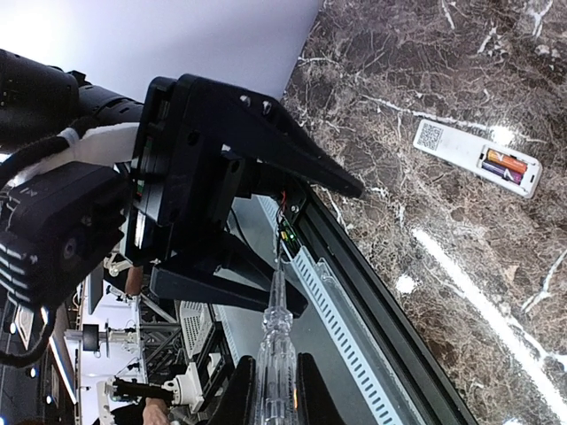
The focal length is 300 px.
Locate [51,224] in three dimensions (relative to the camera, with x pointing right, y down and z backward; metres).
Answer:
(-0.058, 0.003, -0.065)

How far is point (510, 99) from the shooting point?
227 mm

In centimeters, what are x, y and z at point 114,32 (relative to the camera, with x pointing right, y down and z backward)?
(-32.9, -37.1, -48.6)

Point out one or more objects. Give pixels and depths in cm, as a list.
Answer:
- batteries (502, 163): 22.3 cm

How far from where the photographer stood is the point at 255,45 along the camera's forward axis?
599 millimetres

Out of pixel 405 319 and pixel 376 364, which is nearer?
pixel 405 319

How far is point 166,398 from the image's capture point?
32.01 inches

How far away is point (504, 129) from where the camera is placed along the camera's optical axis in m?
0.23

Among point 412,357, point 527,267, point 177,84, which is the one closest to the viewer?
point 177,84

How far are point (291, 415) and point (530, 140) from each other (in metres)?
0.30

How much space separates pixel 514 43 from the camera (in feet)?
0.71

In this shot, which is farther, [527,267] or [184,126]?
[527,267]

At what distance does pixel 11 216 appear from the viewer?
5.6cm

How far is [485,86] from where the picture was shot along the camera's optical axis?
0.25 m

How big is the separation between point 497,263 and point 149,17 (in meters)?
0.70

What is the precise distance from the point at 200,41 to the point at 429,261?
1.935 ft

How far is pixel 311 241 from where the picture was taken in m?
0.50

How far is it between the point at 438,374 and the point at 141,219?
0.32 m
